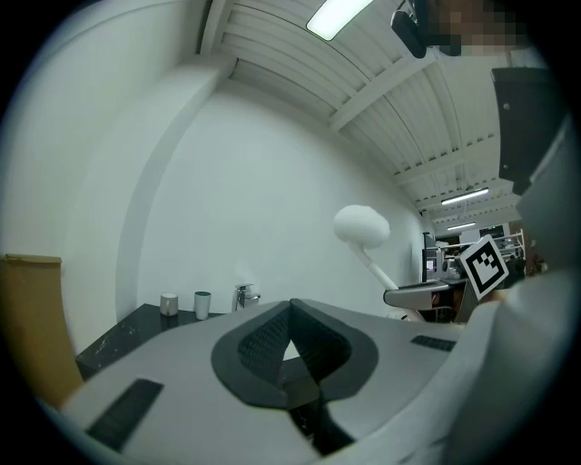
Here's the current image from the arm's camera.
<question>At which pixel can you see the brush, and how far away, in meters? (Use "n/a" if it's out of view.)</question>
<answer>x=361, y=227, 0.23 m</answer>
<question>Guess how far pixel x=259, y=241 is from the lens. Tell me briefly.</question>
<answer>0.88 m from the camera.</answer>
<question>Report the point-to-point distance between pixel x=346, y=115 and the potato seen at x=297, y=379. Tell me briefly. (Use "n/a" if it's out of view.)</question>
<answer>n/a</answer>
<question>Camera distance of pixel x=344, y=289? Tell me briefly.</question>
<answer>Pixel x=344, y=289 sits about 1.25 m away.</answer>
